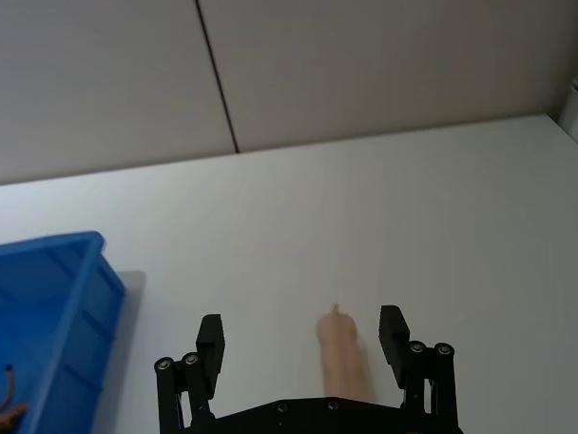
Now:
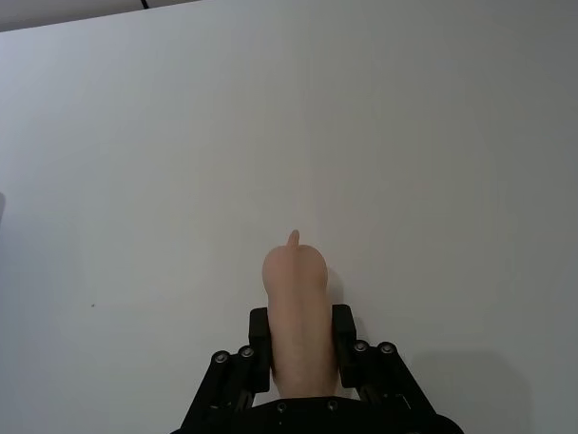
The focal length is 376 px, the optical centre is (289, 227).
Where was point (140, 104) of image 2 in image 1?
[236, 218]
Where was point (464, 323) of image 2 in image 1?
[461, 369]
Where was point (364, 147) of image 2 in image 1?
[391, 251]
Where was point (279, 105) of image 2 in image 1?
[332, 222]
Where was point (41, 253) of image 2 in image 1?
[172, 313]
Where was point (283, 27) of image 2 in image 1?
[334, 169]
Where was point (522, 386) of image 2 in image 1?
[501, 412]
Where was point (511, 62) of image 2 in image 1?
[492, 197]
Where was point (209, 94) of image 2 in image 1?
[284, 213]
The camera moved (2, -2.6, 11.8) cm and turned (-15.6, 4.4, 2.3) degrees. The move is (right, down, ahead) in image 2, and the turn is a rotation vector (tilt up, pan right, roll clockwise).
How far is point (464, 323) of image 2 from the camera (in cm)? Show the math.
In image 1: (461, 369)
Lens distortion: small
With the camera's turn undone = (461, 369) rotated by (15.6, -4.4, -2.3) degrees = (421, 252)
Disparity in y = 252 - 323 = -71 px
Pixels from centre = 252 - 227 = 25 px
Depth = (focal length · move down - pixels from centre · move ahead) / disparity = (376 · (-2.6) - 25 · 11.8) / (-71) = (-977.6 - 295) / (-71) = -1272.6 / (-71) = 17.9 cm
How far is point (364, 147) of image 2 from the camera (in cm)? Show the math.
In image 1: (391, 251)
Lens distortion: small
With the camera's turn undone = (391, 251) rotated by (15.6, -4.4, -2.3) degrees = (361, 144)
Disparity in x = 361 - 364 = -3 px, too small to triangulate
Depth ≈ 24.8 cm
